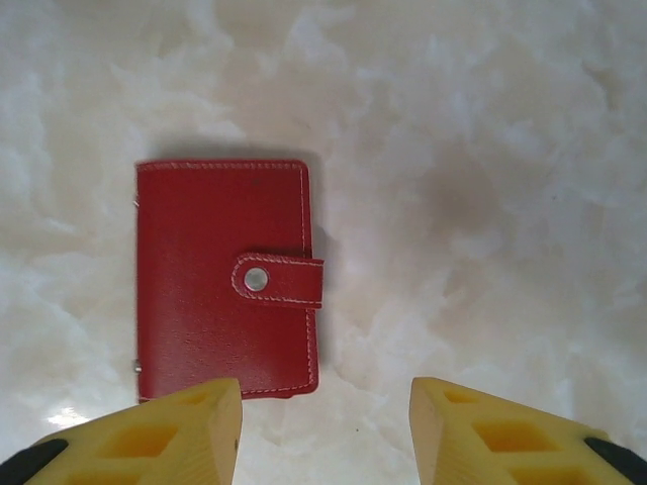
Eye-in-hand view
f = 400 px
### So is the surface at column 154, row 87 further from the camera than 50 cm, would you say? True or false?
false

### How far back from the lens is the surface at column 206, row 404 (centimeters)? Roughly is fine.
8

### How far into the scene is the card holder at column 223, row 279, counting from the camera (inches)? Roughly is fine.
7

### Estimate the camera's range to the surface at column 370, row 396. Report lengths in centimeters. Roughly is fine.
19

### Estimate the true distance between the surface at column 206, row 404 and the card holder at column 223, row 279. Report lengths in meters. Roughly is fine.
0.10

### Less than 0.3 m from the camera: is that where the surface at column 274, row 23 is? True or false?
true

